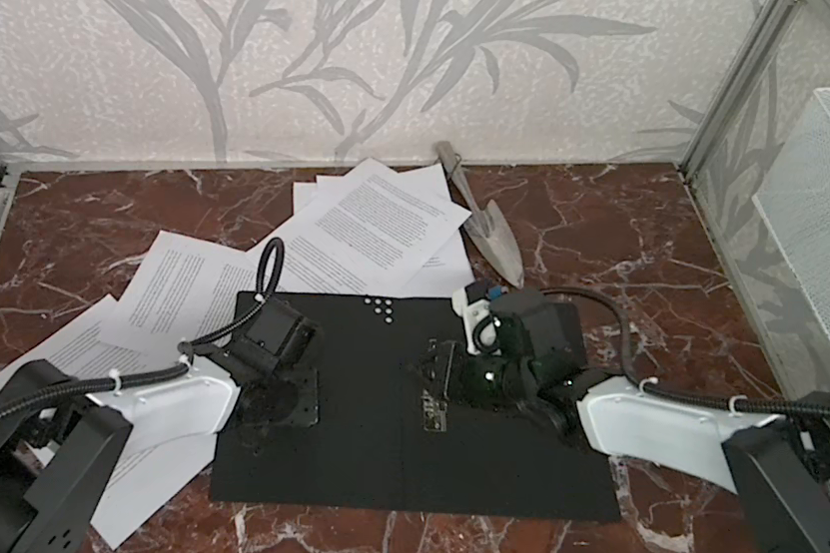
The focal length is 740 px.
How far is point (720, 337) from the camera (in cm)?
103.7
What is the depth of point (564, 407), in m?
0.688
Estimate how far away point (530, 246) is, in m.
1.136
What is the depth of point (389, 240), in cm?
114.1
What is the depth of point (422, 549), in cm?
85.1
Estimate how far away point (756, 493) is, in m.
0.481
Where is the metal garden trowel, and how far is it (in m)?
(485, 221), 1.161 m
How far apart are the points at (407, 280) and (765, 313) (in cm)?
54.3
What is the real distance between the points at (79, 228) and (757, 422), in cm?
94.4
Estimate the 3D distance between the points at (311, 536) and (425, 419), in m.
0.204
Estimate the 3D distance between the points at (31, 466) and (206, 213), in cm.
70.0
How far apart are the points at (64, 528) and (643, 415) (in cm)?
45.3
